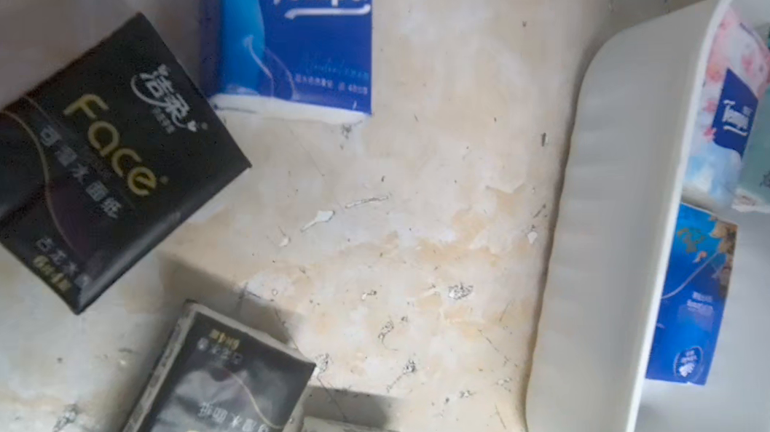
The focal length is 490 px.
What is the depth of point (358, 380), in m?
0.207
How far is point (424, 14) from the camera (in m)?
0.199
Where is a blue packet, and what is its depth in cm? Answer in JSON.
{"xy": [705, 238], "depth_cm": 22.0}
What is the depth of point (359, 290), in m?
0.200
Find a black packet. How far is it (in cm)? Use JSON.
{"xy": [88, 168], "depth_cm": 12.5}
